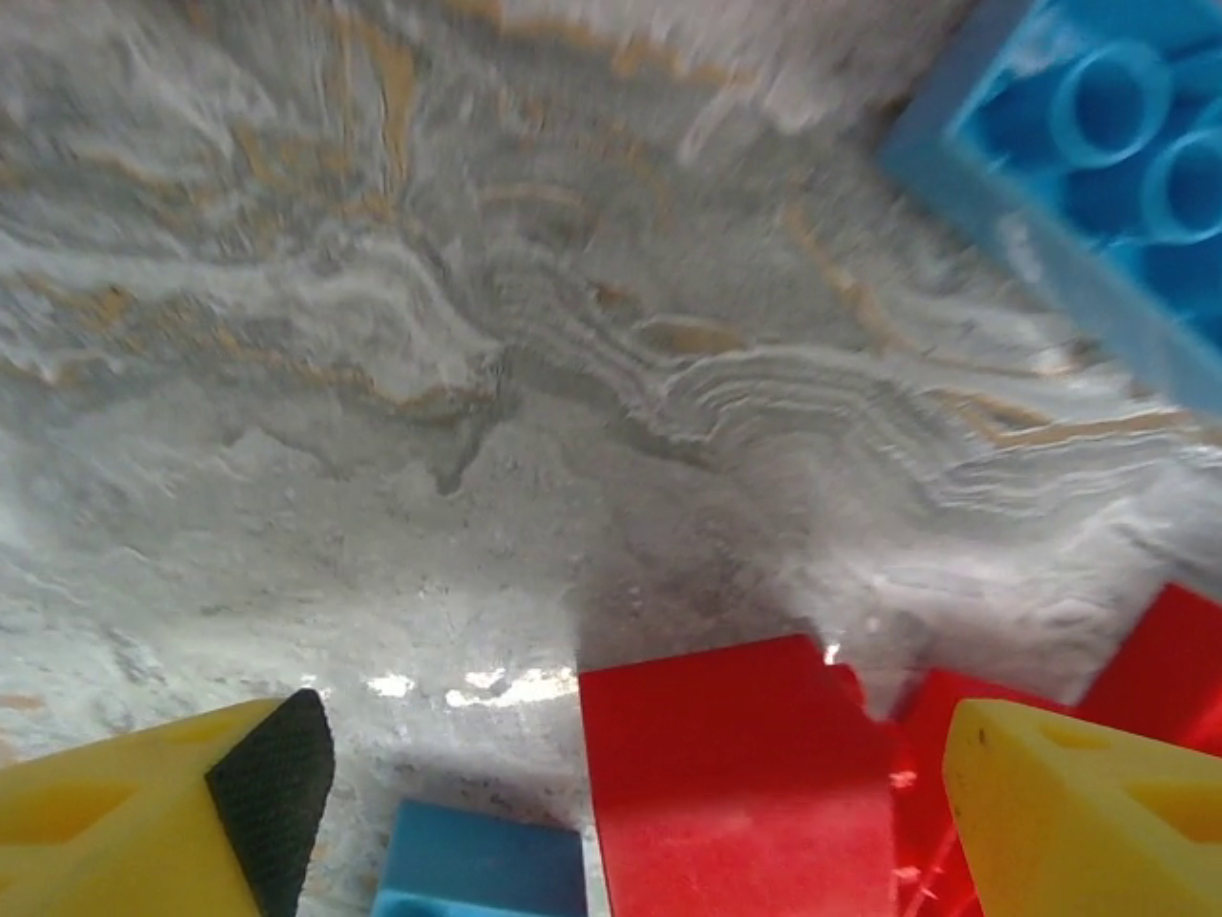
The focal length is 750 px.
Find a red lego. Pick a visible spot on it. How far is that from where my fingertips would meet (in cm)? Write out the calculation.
Where the fingertips would meet: at (630, 741), depth ≈ 9.3 cm
Red lego: at (739, 768), depth ≈ 9.5 cm
Forward = object depth − fingertip depth = 9.5 − 9.3 = 0.2 cm
Right of the fingertips ≈ 1.4 cm
Down from the fingertips ≈ 0.4 cm
Distance = √(forward² + right² + down²) = √(0.2² + 1.4² + 0.4²) = 1.5 cm
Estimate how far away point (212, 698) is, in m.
0.115
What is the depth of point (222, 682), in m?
0.115
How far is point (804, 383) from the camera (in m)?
0.114
